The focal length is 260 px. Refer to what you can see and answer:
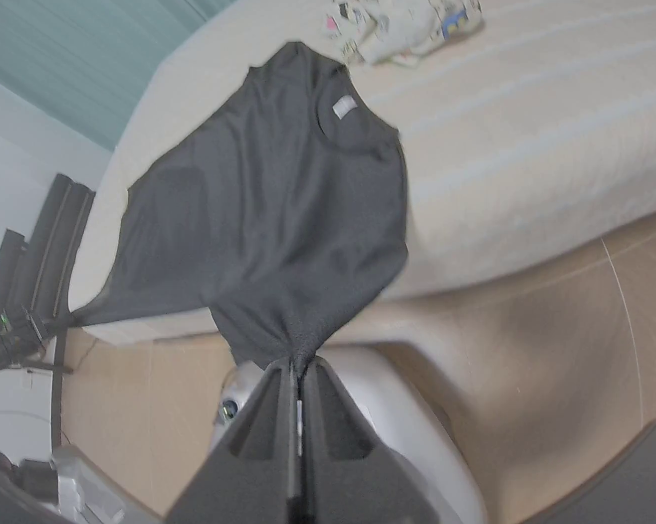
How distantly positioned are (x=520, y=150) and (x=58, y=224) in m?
2.611

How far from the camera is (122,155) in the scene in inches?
28.90

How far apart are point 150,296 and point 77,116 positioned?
2.567 m

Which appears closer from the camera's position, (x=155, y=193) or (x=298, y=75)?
(x=298, y=75)

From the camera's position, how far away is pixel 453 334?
0.577m

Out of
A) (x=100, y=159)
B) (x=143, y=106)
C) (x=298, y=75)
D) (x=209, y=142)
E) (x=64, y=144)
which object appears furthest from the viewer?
(x=100, y=159)

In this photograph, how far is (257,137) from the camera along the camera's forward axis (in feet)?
1.209

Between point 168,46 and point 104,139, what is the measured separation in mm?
1296

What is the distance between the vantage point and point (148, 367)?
972 millimetres

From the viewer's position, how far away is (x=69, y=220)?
57.62 inches

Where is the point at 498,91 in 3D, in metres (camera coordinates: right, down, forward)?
(0.200, -0.182, 0.228)

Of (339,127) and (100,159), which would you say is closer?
(339,127)

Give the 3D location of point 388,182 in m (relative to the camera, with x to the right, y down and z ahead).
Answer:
(0.064, -0.081, 0.258)

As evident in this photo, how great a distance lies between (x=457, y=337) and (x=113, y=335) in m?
0.953

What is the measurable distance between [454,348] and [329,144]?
20.55 inches

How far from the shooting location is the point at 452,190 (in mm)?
237

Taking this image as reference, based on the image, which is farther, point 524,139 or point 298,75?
point 298,75

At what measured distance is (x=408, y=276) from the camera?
0.313m

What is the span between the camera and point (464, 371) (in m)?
0.542

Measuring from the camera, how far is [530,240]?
0.265 meters

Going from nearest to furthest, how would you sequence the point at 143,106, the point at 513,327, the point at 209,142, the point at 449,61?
1. the point at 449,61
2. the point at 209,142
3. the point at 513,327
4. the point at 143,106

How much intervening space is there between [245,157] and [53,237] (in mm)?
2222

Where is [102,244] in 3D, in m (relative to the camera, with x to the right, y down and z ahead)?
(-0.632, -0.031, 0.563)
